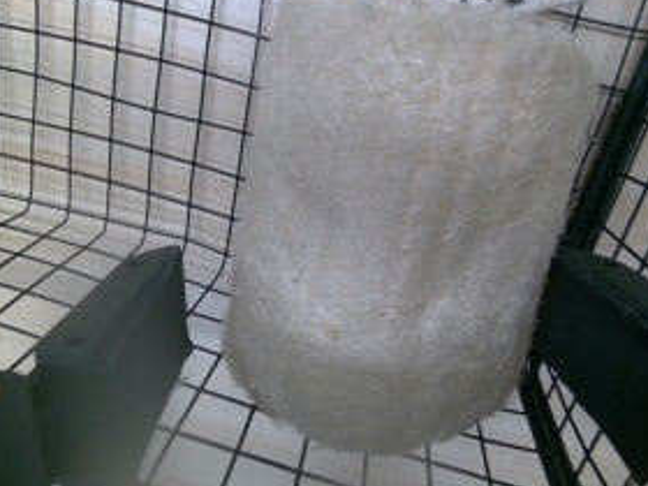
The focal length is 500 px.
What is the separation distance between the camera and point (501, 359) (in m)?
0.080

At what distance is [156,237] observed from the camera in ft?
0.522

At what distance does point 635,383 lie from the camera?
7.1 centimetres

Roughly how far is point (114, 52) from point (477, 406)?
0.433 feet

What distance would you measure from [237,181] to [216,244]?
2.1 centimetres

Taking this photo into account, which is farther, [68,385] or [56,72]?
[56,72]

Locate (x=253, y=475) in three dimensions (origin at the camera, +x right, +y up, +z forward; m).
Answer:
(-0.026, -0.086, 0.185)

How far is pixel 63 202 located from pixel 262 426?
0.101 meters

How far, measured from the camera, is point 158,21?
0.137 meters

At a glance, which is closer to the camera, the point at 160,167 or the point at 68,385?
the point at 68,385

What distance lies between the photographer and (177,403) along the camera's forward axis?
0.594 ft

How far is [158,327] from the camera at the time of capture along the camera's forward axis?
0.082 m

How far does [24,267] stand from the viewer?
0.568ft

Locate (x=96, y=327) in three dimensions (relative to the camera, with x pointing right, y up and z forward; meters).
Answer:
(-0.031, -0.012, 0.068)

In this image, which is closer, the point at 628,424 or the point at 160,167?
the point at 628,424

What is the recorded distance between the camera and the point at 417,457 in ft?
0.557
